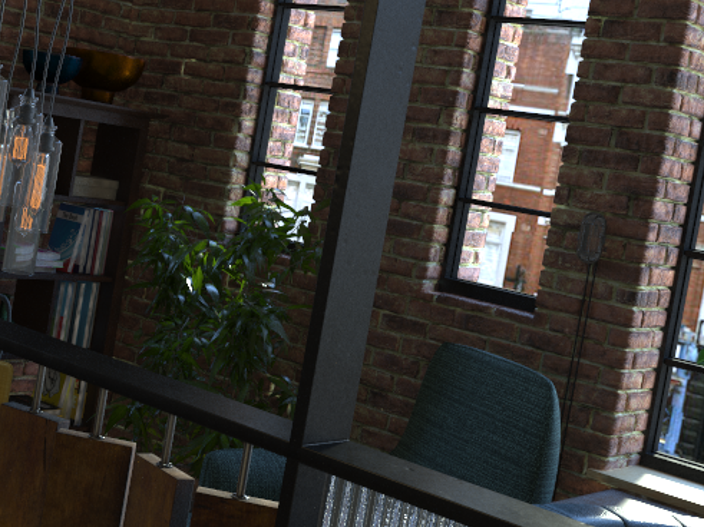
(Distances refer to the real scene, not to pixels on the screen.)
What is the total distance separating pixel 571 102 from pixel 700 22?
18.8 inches

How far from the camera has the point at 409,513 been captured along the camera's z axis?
30.9 inches

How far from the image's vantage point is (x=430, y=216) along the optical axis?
4.29 m

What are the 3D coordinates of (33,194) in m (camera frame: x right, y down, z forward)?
(-0.73, -0.16, 2.84)

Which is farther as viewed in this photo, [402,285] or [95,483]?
[402,285]

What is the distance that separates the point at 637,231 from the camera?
3875 mm

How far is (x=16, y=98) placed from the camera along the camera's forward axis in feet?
14.2

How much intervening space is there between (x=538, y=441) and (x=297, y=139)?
1666 millimetres

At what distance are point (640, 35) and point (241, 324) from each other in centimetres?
150

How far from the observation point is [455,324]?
422 centimetres

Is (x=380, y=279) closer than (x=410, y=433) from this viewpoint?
No

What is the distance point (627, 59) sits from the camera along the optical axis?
12.9ft

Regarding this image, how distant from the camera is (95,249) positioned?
15.9ft

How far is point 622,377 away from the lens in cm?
390

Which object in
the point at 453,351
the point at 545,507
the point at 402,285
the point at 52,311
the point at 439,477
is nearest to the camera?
the point at 439,477

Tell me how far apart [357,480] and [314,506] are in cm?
6

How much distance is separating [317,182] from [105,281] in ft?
3.13

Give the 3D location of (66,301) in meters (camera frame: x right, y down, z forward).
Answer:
(-1.09, 0.15, 4.76)

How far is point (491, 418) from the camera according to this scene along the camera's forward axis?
3779mm

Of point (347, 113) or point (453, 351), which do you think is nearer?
point (347, 113)

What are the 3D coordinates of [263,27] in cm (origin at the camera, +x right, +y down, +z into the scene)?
(-34, -90, 480)

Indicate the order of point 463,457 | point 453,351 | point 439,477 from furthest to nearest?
point 453,351
point 463,457
point 439,477

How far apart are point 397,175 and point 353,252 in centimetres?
358
